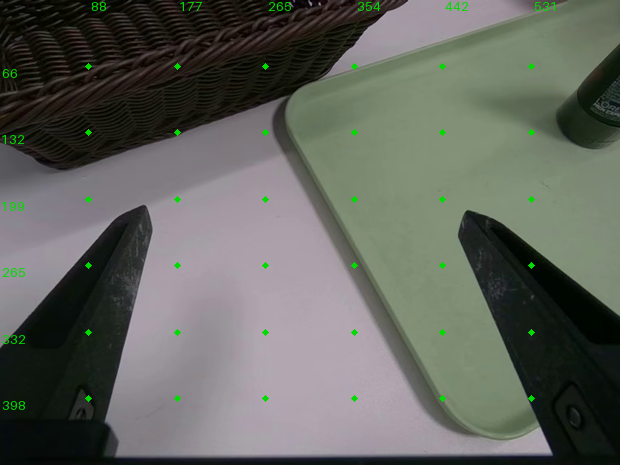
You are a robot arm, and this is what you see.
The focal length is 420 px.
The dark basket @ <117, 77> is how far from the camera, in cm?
20.0 centimetres

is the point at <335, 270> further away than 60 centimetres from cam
no

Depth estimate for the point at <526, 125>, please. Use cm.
34.5 centimetres

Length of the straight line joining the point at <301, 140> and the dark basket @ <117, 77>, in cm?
14.5 centimetres

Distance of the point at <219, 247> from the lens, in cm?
27.3 centimetres

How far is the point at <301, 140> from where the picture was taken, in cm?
31.4 centimetres

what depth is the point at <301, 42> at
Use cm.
25.0 centimetres

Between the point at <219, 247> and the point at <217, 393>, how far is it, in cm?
9.1 centimetres

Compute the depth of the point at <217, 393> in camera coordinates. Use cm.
23.5 centimetres

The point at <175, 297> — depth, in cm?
25.5 centimetres

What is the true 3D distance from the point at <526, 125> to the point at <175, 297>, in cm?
29.9 centimetres

